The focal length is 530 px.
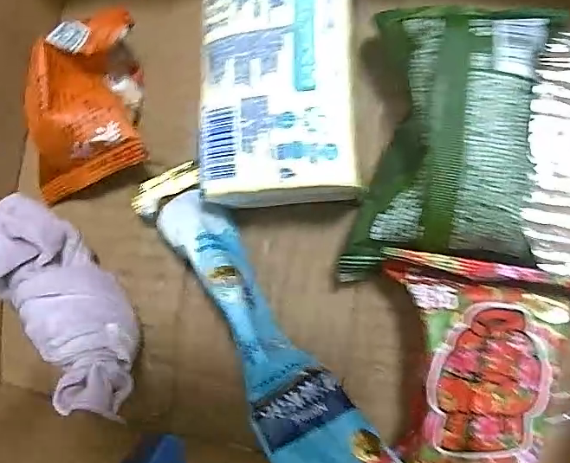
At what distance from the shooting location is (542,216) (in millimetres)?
196

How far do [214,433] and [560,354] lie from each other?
0.148m

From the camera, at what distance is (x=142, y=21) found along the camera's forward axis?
254 millimetres

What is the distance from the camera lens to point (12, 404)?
23.0 centimetres

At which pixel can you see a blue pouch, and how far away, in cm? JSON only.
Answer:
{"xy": [274, 349], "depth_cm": 18.4}

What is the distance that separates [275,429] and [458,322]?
72 millimetres

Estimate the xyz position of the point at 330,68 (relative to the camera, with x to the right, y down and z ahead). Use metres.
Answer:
(0.014, -0.057, 0.180)

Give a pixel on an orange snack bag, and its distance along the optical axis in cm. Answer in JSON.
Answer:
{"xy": [83, 102], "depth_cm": 21.4}

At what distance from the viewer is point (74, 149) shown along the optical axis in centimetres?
21.7

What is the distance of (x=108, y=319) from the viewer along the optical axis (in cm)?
20.7

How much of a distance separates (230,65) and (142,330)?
122mm

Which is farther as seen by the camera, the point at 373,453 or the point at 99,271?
the point at 99,271

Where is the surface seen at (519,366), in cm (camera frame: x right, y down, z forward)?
(7.9, 4.6, 16.6)

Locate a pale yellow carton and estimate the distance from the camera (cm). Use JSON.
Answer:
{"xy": [278, 85], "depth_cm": 18.5}

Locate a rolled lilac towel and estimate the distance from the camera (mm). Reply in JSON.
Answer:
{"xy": [66, 297], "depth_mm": 207}

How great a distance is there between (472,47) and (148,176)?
0.497 ft

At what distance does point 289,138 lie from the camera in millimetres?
183

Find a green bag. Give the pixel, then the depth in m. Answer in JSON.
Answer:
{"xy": [469, 141], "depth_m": 0.161}

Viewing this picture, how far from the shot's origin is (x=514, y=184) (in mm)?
160

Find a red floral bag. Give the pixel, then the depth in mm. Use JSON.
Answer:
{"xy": [482, 392], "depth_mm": 166}

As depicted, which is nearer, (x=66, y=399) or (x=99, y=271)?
(x=66, y=399)

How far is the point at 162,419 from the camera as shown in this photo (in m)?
0.228

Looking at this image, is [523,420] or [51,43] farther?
[51,43]
